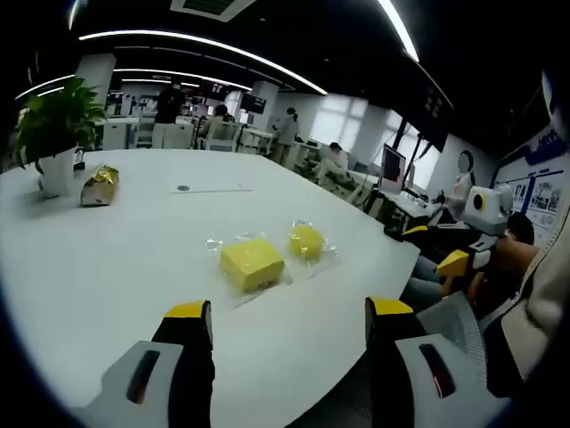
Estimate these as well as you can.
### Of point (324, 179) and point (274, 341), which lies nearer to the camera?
point (274, 341)

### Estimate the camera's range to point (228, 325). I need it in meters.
0.21 m

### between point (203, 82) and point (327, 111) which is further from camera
point (327, 111)

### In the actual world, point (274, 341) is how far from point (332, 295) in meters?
0.15 m

